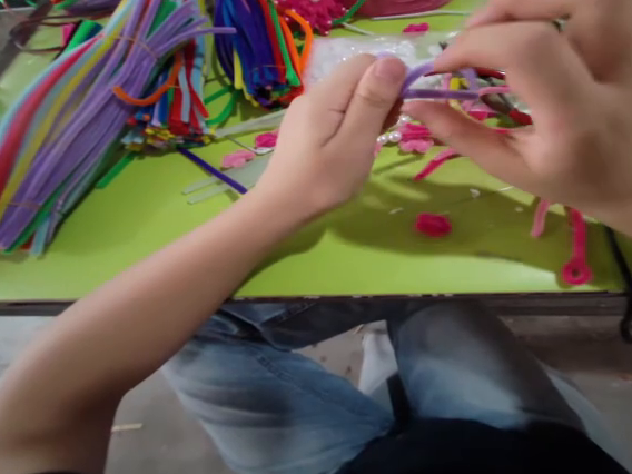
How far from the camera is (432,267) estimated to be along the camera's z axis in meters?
0.236

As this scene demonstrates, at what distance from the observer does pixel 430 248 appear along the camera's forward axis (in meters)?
0.240

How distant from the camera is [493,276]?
22.4 centimetres

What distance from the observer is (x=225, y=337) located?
17.97 inches

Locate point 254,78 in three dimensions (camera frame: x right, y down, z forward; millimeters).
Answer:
(-53, -181, 287)

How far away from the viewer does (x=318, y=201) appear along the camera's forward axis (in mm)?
183

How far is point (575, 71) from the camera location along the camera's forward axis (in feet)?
0.322

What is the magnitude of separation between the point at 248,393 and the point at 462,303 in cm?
29.7

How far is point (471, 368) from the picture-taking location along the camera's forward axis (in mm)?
437

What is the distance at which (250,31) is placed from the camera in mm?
315

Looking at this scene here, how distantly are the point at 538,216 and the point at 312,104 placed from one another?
183 mm

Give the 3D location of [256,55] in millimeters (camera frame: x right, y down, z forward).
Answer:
(-54, -221, 301)

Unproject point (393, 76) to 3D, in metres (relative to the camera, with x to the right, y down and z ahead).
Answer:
(0.037, -0.100, 0.150)

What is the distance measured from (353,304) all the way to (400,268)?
0.234 m

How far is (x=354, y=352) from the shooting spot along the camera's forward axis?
993 millimetres
